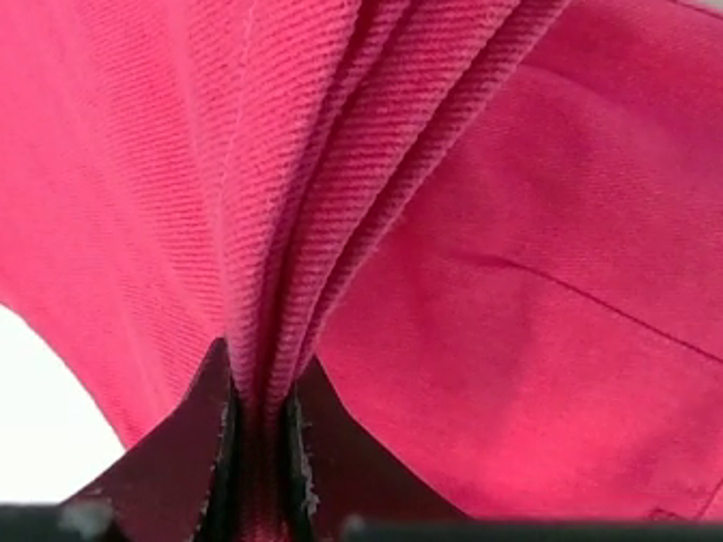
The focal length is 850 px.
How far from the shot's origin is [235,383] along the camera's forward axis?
0.387 feet

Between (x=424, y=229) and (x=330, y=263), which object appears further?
(x=424, y=229)

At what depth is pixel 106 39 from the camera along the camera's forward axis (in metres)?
0.211

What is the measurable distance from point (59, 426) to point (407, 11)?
12.19 inches

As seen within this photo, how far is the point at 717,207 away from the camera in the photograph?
0.258m

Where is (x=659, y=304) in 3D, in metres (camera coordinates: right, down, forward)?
(0.090, 0.010, 0.266)

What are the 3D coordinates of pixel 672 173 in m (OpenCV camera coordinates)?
(0.092, -0.029, 0.260)

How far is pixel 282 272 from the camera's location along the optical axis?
12.3 centimetres

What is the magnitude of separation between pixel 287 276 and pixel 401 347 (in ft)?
0.554

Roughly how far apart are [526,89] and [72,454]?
0.828ft

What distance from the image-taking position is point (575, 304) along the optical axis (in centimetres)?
27.3

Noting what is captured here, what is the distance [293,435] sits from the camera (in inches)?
3.87

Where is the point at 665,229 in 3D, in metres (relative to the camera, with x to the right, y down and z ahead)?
(0.091, -0.013, 0.262)

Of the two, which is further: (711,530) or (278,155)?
(278,155)

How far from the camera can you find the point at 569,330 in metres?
0.275

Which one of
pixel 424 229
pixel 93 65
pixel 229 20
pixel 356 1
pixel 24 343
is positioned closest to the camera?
pixel 356 1

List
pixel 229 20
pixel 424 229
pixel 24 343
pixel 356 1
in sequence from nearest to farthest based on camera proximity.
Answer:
pixel 356 1, pixel 229 20, pixel 424 229, pixel 24 343

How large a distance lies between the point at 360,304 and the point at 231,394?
172 mm

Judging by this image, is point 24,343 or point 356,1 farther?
point 24,343

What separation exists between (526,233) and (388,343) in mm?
58

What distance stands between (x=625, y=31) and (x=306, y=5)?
16.9 centimetres

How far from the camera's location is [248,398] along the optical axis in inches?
4.85

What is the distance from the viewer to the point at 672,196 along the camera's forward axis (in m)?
0.260
